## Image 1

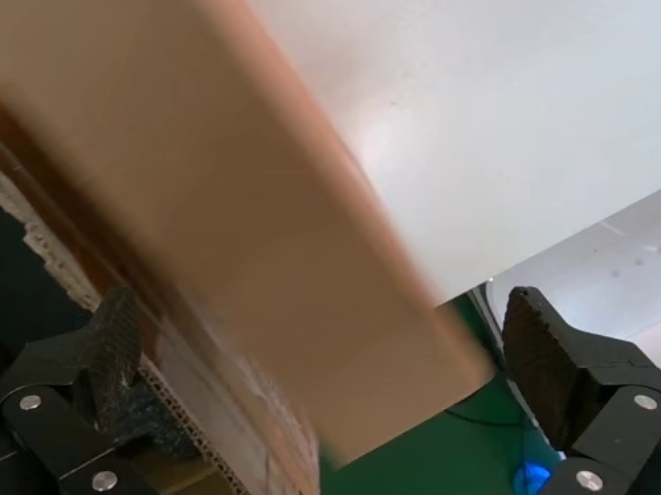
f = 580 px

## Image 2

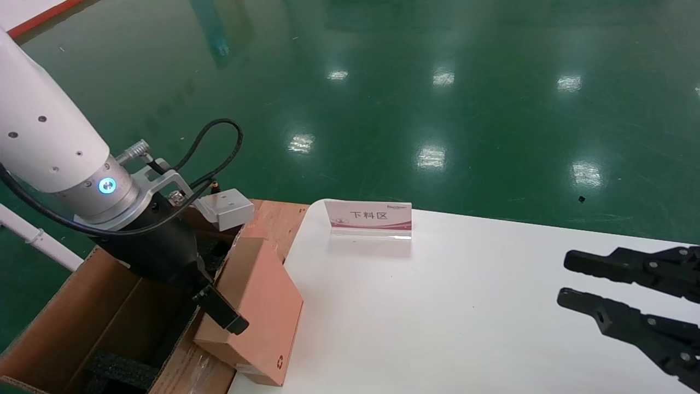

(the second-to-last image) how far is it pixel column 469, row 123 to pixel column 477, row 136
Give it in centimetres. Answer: 1.2 centimeters.
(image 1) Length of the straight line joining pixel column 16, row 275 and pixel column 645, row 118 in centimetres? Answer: 48.5 centimeters.
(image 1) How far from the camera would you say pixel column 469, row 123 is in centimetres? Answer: 42.0 centimeters.
